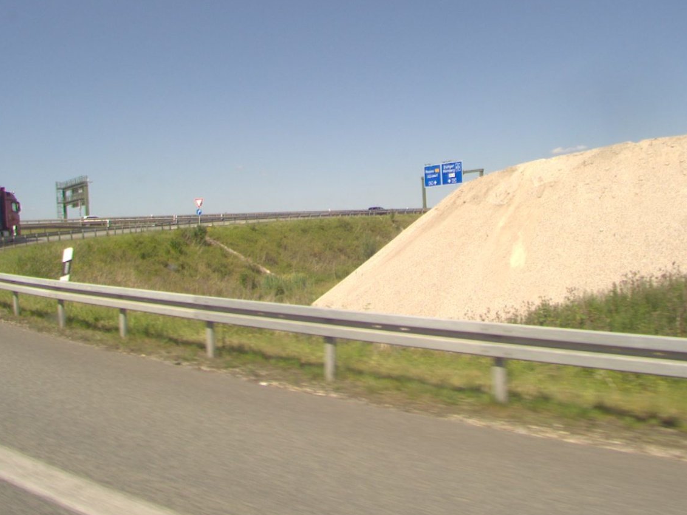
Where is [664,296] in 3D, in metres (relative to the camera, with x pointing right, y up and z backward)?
(7.86, -0.92, -14.47)

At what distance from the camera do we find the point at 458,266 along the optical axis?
32108mm

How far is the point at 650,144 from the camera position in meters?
33.1

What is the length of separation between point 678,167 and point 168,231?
155 feet

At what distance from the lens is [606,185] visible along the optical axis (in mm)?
31903

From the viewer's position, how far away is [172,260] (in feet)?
162

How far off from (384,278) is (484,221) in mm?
6709

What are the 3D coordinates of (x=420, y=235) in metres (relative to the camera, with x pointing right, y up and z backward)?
(4.99, 1.40, -38.07)

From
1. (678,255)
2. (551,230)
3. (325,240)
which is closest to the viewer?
(678,255)

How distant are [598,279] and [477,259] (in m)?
6.90

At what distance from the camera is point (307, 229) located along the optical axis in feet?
256

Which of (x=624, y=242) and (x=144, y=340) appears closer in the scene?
(x=144, y=340)

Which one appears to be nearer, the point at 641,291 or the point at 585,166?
the point at 641,291

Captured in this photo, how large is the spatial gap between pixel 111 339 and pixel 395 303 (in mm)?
23920

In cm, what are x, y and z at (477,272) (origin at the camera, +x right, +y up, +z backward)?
(698, -76, -3085)

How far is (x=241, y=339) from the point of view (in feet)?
30.1

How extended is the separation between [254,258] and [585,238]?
40629 millimetres

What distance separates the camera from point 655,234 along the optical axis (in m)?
27.1

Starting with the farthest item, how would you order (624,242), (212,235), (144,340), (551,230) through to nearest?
(212,235) → (551,230) → (624,242) → (144,340)

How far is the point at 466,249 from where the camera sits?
3301 centimetres

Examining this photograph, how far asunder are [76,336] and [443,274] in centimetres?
2466

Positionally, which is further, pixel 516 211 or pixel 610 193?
pixel 516 211

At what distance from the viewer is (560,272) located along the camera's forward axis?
2808cm
